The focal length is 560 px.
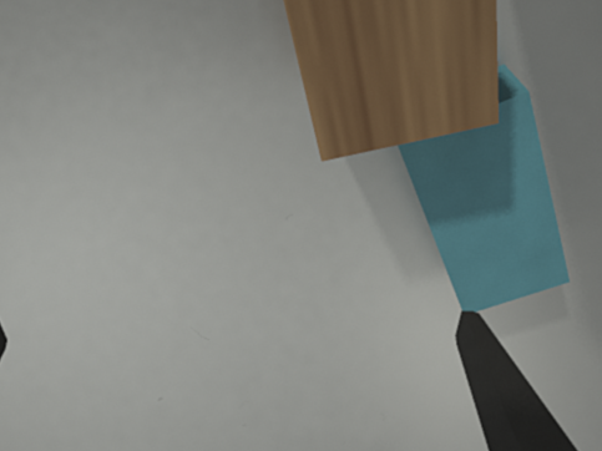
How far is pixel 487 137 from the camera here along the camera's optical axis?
194 mm

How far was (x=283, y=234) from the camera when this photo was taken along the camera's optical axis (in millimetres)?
248

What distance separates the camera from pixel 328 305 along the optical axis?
0.274 m

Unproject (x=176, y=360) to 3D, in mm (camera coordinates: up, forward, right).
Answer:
(-72, 295, -66)

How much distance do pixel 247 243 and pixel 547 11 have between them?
0.483 ft

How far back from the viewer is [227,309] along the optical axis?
10.77 inches

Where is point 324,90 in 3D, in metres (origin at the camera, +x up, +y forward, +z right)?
(0.037, 0.154, 0.006)

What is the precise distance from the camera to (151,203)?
0.236 meters

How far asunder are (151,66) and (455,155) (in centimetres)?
11.3

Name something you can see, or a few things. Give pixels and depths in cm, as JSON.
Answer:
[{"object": "cube", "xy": [393, 36], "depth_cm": 14.6}, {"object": "block", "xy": [491, 204], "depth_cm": 21.1}]

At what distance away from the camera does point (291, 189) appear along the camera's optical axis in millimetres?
234

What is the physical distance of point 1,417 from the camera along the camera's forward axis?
0.319 metres

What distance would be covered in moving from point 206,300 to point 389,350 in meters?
0.101

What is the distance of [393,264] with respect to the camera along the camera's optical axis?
260 millimetres
